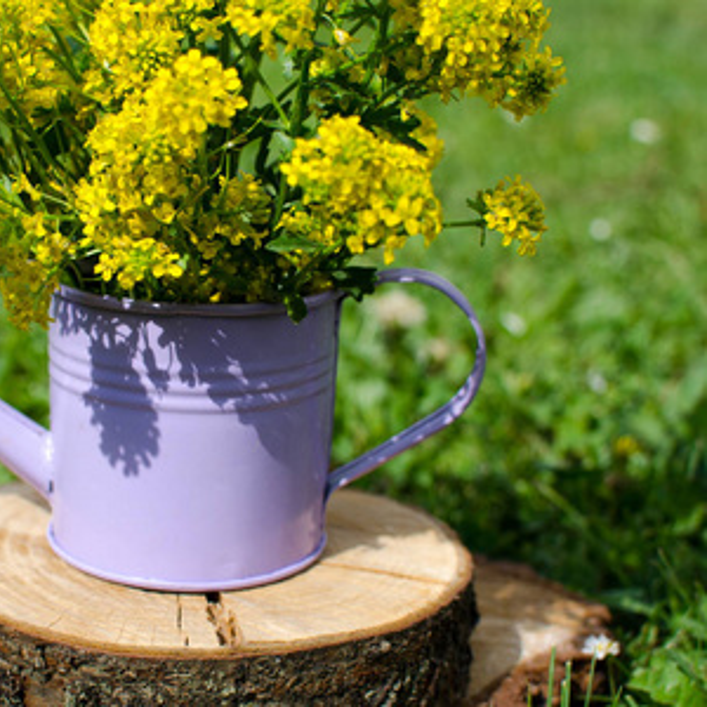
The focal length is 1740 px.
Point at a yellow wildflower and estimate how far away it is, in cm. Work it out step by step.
Position in the image: (361, 189)
Edges: (286, 163), (439, 220)
Apparent span = sqrt((439 - 286)^2 + (220 - 163)^2) = 163 px
Actual span ≈ 5.4 cm
Distance = focal length * actual span / apparent span = 1740 * 5.4 / 163 = 57.6 cm
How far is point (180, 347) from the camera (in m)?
0.65
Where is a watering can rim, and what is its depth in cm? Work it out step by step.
Position in the image: (192, 307)
Edges: (55, 295), (347, 295)
Apparent span = 347 - 55 = 292 px
Actual span ≈ 10.8 cm
Distance = focal length * actual span / apparent span = 1740 * 10.8 / 292 = 64.4 cm
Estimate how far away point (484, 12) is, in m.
0.58
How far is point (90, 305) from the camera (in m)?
0.66
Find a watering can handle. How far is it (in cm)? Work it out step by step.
Position in the image: (434, 415)
Edges: (326, 498), (460, 293)
Apparent span = sqrt((460 - 326)^2 + (498 - 293)^2) = 245 px
Actual span ≈ 10.0 cm
Distance = focal length * actual span / apparent span = 1740 * 10.0 / 245 = 71.0 cm
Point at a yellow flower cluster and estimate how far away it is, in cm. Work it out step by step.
Position in the image: (152, 168)
Edges: (107, 279), (201, 55)
Apparent span = sqrt((201 - 107)^2 + (279 - 55)^2) = 243 px
Actual span ≈ 8.2 cm
Distance = focal length * actual span / apparent span = 1740 * 8.2 / 243 = 58.7 cm
